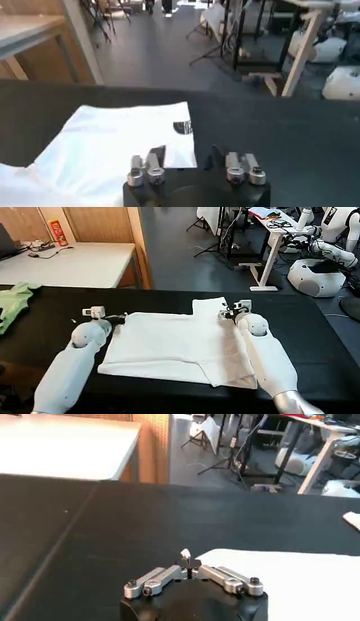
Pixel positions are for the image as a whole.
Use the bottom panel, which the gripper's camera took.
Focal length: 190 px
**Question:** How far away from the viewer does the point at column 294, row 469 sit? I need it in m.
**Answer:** 2.565

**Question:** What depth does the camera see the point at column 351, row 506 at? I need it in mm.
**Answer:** 418

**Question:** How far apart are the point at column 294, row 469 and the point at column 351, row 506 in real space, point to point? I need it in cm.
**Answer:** 255.7

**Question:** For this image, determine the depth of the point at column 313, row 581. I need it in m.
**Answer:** 0.249

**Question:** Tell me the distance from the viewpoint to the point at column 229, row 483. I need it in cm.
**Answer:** 222.7

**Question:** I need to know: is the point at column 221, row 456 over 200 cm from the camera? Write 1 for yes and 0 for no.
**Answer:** 1

